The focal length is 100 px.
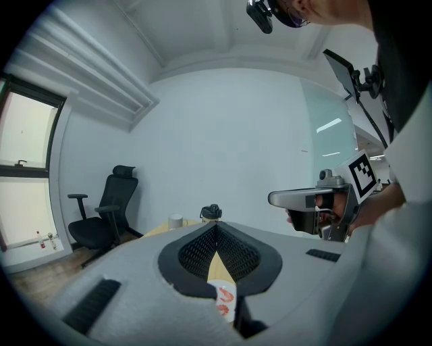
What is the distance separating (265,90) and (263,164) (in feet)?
2.981

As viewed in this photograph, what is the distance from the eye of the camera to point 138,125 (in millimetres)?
1249

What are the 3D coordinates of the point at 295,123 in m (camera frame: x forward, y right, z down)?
(0.891, 0.873, -0.531)

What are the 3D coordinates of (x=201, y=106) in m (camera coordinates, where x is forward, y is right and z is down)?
(1.078, -0.175, -0.769)

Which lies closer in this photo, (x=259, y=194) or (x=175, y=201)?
(x=259, y=194)

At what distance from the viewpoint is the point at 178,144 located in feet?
3.631

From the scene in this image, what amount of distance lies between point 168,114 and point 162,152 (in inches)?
20.05

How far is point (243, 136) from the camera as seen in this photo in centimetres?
98.7

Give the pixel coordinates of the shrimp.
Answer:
(225, 296)

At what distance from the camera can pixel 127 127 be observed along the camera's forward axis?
1222 millimetres

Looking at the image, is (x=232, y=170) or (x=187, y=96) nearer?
(x=232, y=170)

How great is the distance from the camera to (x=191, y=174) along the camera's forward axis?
3.500 ft

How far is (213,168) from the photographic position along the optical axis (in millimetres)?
1029

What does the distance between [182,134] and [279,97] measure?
48.45 inches

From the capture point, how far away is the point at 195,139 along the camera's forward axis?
1.072 metres

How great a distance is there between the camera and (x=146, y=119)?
4.003 ft

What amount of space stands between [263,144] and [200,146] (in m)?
0.648
